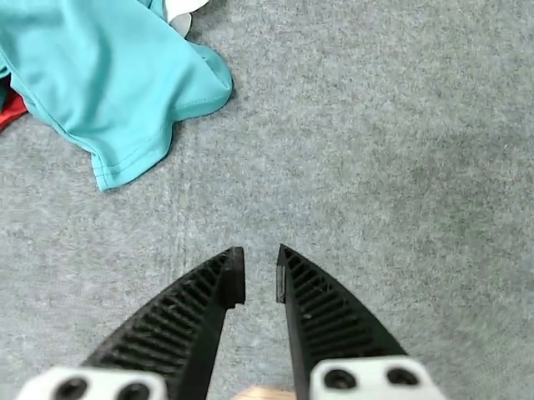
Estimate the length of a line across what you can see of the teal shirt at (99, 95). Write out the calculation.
Actual size ≈ 16.0 cm
Endpoints: (20, 95), (230, 95)
Size in the image = 230 − 20 = 210 px
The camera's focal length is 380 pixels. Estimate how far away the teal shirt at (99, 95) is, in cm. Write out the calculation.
Distance from the camera = focal length × actual size ÷ size in the image = 380 × 16.0 ÷ 210 = 29.0 cm
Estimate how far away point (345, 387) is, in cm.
7.3
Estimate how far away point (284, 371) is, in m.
0.291
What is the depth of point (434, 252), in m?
0.290
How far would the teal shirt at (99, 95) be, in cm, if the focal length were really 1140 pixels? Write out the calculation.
Distance from the camera = focal length × actual size ÷ size in the image = 1140 × 16.0 ÷ 210 = 86.9 cm
